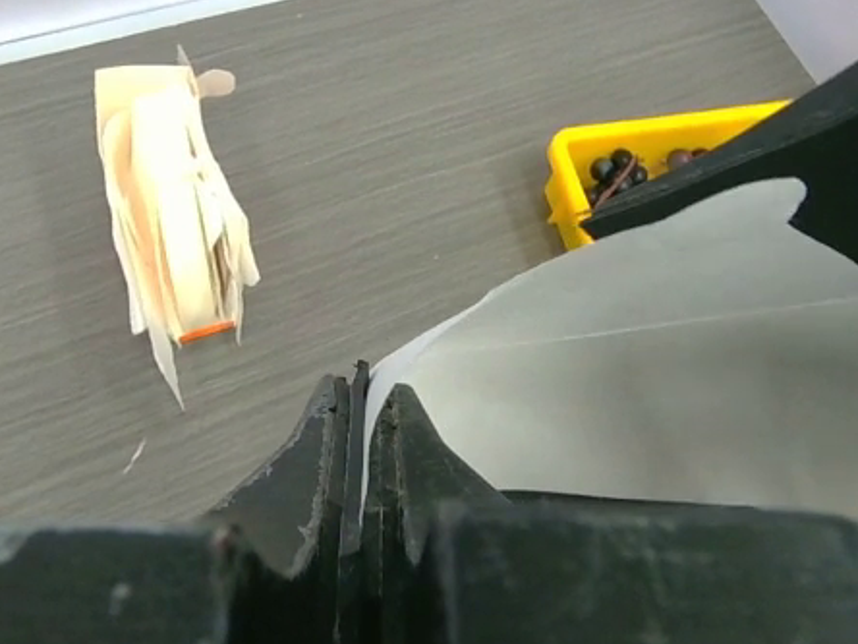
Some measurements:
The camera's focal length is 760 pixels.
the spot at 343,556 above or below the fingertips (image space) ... below
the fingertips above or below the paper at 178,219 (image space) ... below
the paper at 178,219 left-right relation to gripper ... left
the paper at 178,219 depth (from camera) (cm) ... 45.2
